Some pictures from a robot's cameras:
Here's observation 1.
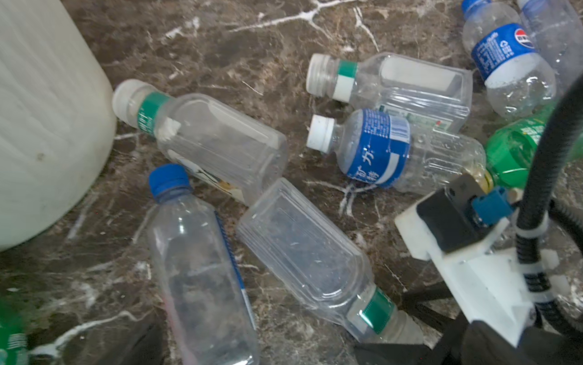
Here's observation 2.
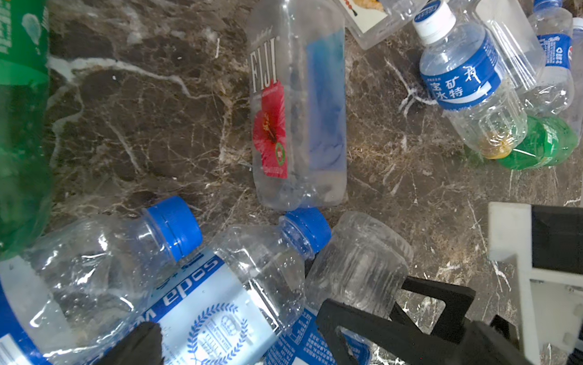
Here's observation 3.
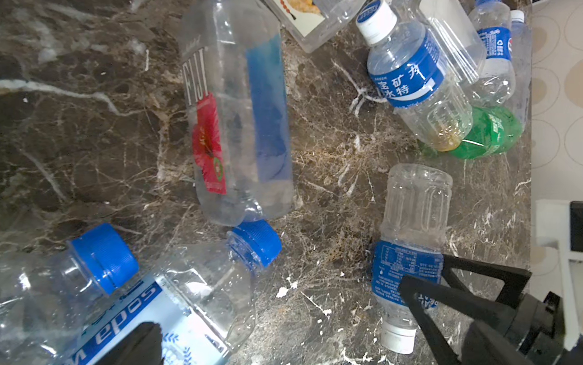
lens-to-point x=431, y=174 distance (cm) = 28
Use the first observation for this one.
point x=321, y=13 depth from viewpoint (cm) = 38
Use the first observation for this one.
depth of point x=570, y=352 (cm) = 14
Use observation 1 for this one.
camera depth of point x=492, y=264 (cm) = 16
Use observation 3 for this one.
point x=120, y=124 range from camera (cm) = 18
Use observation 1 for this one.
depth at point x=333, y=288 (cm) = 23
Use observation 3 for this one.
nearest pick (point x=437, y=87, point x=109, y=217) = point x=109, y=217
